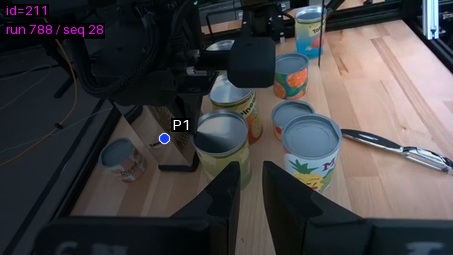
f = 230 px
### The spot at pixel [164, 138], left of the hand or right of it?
Left.

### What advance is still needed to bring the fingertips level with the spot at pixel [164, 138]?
9.3 inches.

